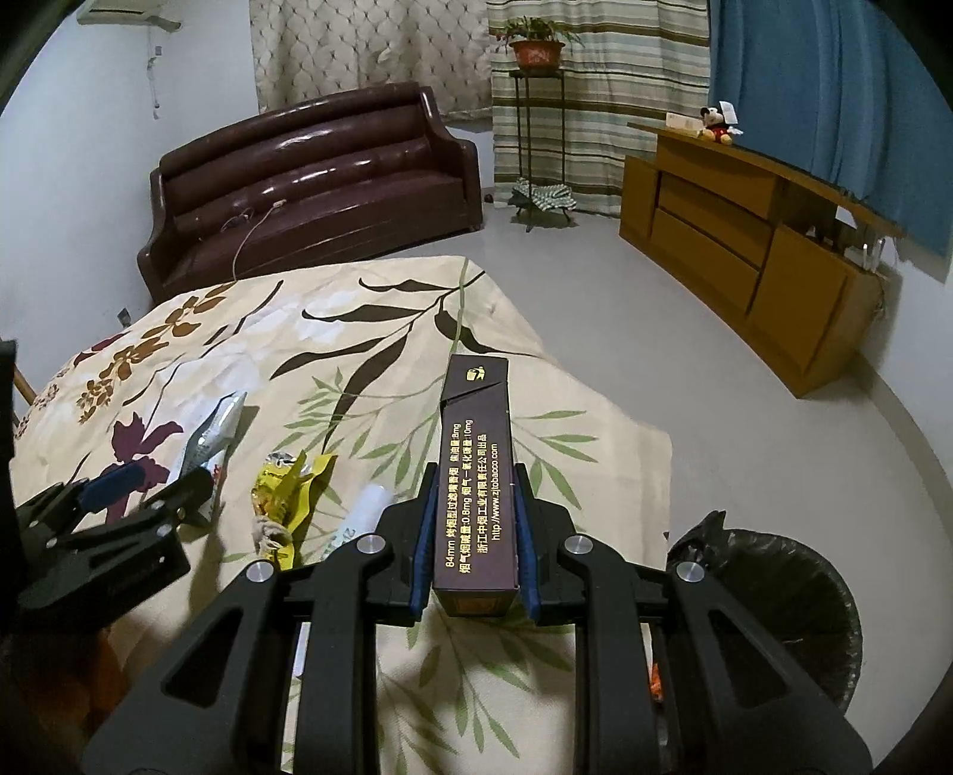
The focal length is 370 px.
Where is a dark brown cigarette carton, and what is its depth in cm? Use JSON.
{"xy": [476, 477], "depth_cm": 10.5}
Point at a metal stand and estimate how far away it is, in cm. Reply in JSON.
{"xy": [539, 74], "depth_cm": 144.0}
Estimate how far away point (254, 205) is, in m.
1.635
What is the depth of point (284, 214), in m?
1.590
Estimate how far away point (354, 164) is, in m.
1.810
